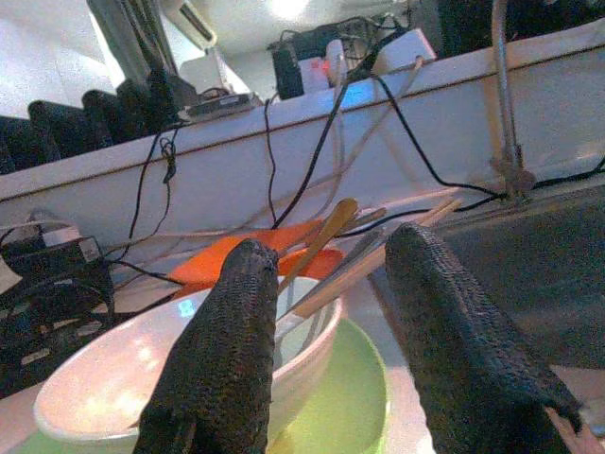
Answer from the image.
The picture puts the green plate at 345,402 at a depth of 8.5 inches.
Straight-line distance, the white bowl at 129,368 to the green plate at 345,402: 5.2 inches.
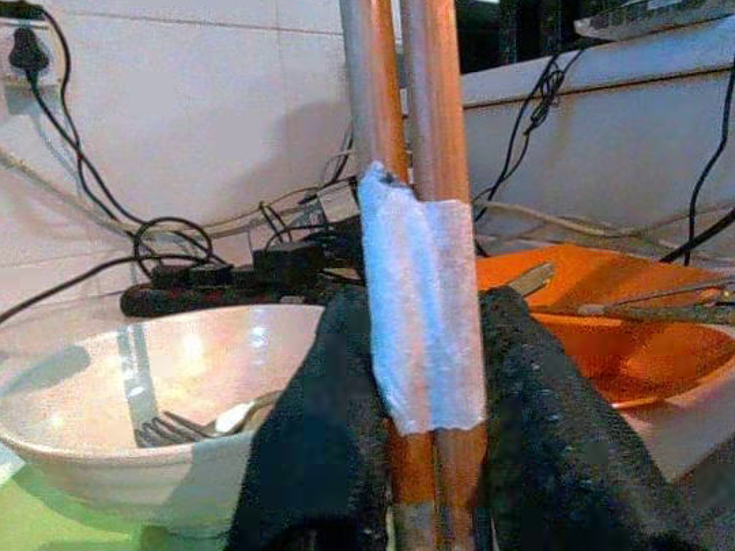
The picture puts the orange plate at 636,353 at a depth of 13.1 inches.
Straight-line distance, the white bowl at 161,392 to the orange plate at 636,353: 10.8 inches.
